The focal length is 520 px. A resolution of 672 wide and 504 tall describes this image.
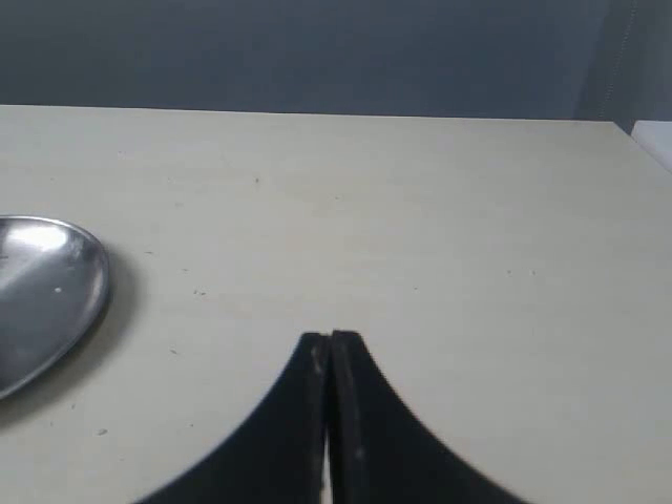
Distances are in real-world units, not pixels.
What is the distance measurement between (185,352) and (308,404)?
0.923ft

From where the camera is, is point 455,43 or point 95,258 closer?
point 95,258

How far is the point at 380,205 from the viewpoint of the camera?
0.50 metres

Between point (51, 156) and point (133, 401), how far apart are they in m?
0.36

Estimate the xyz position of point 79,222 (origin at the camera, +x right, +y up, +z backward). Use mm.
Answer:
(-227, 8, -463)

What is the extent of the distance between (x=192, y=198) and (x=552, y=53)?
68.9 cm

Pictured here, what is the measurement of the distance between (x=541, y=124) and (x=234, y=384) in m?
0.53

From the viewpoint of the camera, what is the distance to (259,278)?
1.333 ft

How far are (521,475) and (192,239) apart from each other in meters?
0.30

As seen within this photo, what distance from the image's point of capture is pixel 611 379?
13.25 inches

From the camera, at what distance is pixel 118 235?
44.7 cm

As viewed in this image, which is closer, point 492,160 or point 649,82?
point 492,160

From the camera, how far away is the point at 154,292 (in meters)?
0.39

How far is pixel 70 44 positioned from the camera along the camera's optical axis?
31.70 inches

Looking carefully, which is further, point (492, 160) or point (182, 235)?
point (492, 160)

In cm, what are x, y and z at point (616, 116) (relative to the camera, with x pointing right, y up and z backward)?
(49.6, 20.2, -91.8)

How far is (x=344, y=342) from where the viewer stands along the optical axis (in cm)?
11.0

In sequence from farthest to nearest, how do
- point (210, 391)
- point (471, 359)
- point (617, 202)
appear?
1. point (617, 202)
2. point (471, 359)
3. point (210, 391)

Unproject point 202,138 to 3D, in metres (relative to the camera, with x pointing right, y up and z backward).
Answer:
(-0.156, 0.109, -0.610)

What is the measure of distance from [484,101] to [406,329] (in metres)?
0.66

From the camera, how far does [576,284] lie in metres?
0.41

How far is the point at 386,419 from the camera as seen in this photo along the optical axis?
0.263 ft

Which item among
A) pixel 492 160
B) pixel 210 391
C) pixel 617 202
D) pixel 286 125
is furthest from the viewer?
pixel 286 125
